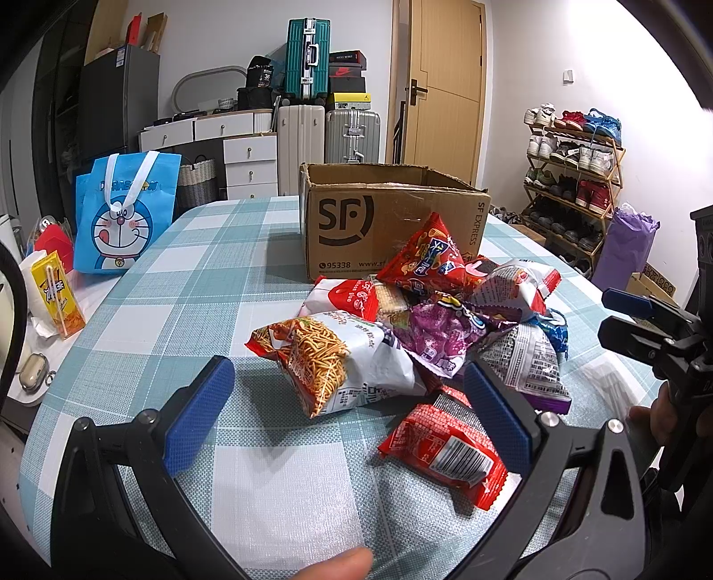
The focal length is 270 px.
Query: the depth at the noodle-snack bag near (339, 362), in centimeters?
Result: around 17.1 centimeters
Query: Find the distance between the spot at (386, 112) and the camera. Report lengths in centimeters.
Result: around 246.4 centimeters
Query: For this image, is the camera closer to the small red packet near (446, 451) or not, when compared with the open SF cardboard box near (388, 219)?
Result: yep
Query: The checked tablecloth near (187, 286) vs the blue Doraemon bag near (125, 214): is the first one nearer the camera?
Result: yep
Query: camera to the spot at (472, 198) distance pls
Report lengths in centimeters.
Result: around 34.9 centimeters
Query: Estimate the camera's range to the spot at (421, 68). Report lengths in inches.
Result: around 84.2 inches
